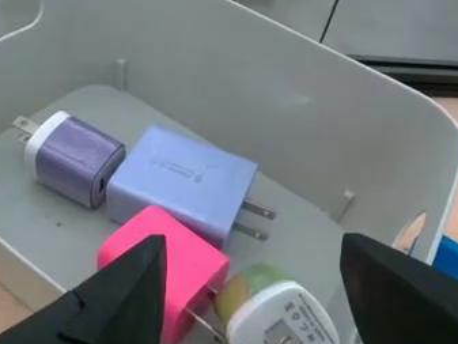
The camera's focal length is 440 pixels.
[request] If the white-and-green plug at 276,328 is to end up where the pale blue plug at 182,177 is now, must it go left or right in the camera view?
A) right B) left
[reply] B
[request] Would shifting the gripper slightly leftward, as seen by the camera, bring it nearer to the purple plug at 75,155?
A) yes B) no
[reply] A
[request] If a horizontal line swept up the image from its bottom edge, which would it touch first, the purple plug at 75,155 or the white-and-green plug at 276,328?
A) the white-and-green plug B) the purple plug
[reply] A
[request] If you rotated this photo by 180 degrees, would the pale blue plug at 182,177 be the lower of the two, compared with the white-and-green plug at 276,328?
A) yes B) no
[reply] A
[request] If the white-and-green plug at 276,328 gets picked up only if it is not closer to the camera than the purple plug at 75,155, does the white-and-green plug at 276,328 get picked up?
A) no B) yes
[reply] A
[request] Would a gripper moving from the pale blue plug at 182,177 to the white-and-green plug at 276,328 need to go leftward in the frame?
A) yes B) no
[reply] B
